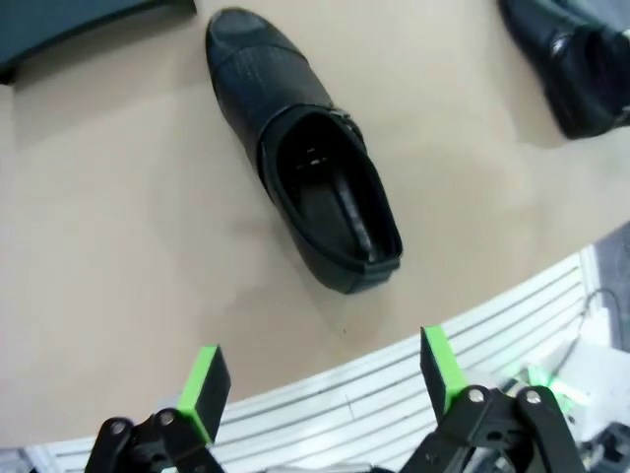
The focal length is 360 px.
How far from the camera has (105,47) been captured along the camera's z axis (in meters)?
0.28

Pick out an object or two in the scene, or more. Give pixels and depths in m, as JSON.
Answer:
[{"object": "white slatted panel", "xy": [498, 343], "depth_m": 0.494}, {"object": "stand", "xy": [69, 30], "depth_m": 0.213}]

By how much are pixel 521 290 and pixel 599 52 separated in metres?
0.37

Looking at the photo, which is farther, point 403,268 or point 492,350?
point 492,350

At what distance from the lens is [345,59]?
318 mm

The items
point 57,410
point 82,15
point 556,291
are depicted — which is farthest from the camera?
point 556,291

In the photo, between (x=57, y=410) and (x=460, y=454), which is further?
(x=57, y=410)

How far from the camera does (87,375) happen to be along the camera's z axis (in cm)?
26.9

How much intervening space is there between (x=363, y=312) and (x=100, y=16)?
0.35 metres

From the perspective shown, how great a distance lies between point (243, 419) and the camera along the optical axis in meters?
0.43

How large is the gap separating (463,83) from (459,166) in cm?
9.7

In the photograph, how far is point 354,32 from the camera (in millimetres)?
321

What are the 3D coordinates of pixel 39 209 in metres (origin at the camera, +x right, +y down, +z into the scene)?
(-0.258, -0.031, 0.264)

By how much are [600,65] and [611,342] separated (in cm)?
56.1

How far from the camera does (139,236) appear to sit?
11.12 inches

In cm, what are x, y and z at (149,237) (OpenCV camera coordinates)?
(-14.3, -0.4, 28.4)

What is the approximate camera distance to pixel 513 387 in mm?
478

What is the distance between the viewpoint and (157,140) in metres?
0.29
